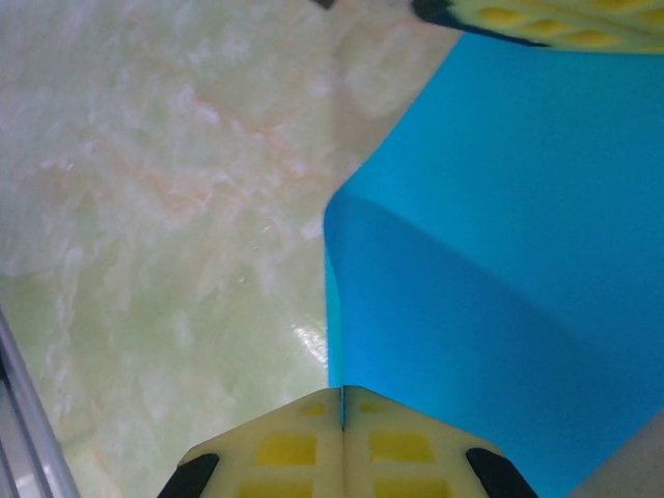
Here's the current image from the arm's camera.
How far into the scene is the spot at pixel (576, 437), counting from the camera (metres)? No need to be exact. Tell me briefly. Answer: Looks like 0.10m.
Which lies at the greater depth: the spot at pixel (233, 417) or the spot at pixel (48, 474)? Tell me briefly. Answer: I think the spot at pixel (48, 474).
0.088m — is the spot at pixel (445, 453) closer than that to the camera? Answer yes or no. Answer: yes
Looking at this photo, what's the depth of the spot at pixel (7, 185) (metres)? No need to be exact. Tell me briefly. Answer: 0.29m.
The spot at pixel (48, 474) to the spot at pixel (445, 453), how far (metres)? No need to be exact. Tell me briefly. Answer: ~0.24m
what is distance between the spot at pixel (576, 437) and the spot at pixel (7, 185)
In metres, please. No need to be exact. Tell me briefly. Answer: ~0.37m
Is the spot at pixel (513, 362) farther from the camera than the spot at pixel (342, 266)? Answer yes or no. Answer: no
